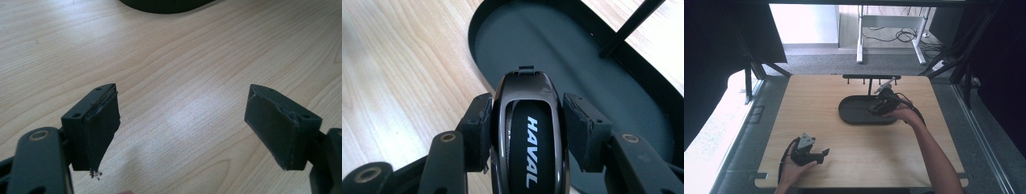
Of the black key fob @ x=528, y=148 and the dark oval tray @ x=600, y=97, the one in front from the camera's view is the black key fob.
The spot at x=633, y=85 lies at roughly 8.5 in from the camera.
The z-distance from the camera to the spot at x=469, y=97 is 8.9 in.
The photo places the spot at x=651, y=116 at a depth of 8.1 in.
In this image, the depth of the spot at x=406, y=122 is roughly 8.7 in.
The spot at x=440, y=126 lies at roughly 8.6 in from the camera.
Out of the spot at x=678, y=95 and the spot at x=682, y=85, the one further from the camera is the spot at x=682, y=85.
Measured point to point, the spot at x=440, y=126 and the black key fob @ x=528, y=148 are 6.7 in apart.
